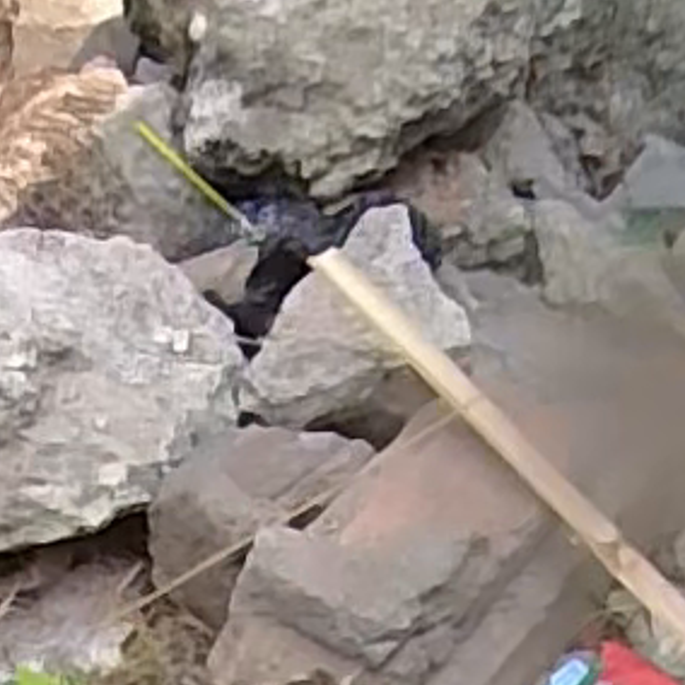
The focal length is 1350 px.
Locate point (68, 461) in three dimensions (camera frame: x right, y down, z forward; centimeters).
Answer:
(-17.9, 7.8, 86.9)

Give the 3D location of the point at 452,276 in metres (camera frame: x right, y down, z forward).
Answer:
(0.096, -0.058, 1.207)

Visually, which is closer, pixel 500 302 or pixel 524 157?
pixel 500 302

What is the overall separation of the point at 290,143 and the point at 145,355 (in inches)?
10.35

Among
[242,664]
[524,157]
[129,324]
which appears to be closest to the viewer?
[242,664]

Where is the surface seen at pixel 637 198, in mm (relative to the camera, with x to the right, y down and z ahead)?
(283, -137, 1341)

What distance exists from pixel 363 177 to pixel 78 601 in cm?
45.2

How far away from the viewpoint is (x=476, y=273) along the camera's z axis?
1237 millimetres

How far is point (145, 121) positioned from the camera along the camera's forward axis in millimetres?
1213

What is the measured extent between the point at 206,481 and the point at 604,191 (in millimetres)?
647

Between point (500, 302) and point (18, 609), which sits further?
point (500, 302)

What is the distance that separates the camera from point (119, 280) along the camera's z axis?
1.015 m

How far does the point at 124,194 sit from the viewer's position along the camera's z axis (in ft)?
3.871

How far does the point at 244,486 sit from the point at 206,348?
146 millimetres

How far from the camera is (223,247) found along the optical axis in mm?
1161

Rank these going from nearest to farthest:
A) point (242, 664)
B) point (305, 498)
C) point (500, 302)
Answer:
point (242, 664)
point (305, 498)
point (500, 302)

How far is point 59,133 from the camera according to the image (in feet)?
3.917

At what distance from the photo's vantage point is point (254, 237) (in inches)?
45.82

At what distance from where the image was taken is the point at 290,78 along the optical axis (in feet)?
3.759

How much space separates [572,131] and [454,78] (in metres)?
0.276

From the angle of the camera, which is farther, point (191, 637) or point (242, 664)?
point (191, 637)

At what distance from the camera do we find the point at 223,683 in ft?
2.594

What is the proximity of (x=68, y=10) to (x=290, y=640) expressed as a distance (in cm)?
86.5
